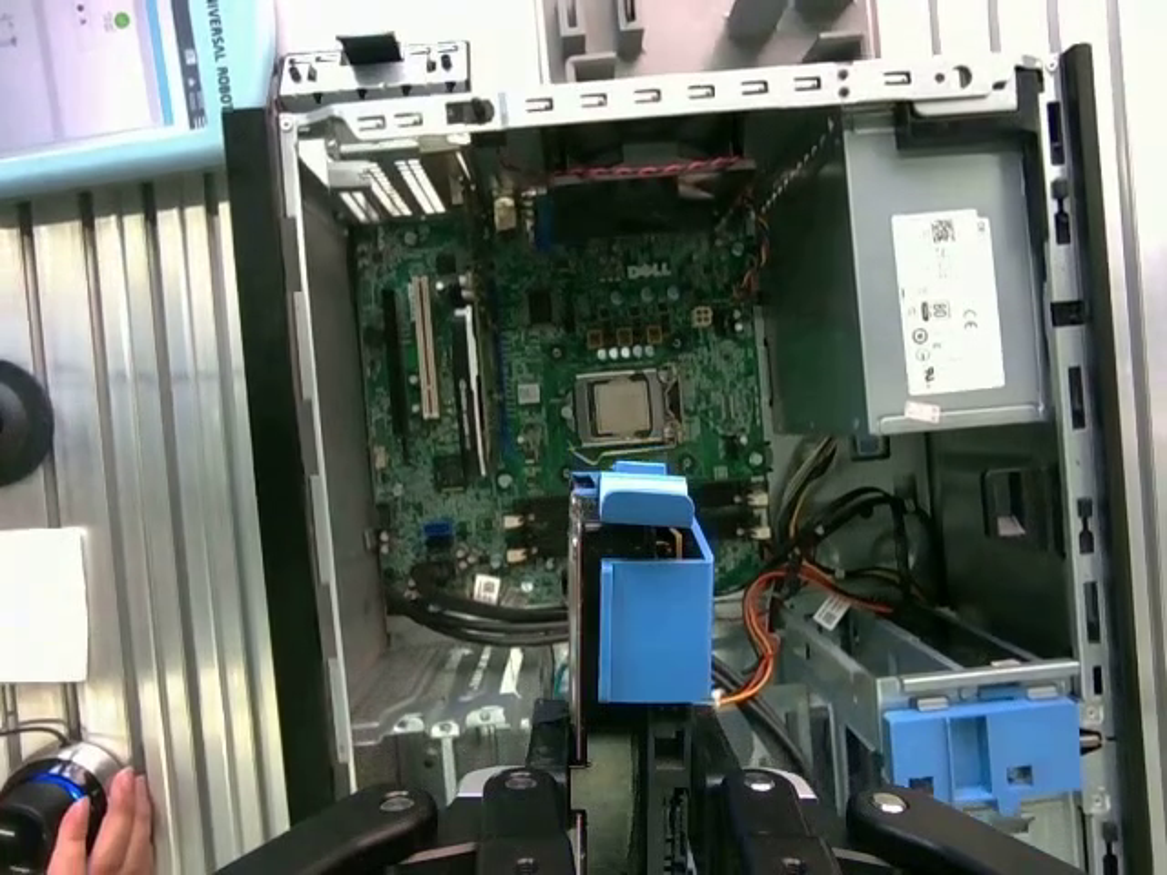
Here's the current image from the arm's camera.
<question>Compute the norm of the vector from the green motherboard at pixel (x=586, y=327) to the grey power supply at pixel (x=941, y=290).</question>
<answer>Approximately 0.206 m.</answer>
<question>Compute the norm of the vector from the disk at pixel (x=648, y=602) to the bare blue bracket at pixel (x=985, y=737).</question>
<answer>Approximately 0.257 m.</answer>
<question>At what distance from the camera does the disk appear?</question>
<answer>Approximately 0.123 m.</answer>
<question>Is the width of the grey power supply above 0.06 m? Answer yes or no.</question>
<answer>Yes.</answer>
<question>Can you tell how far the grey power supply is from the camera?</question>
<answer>Approximately 0.310 m.</answer>
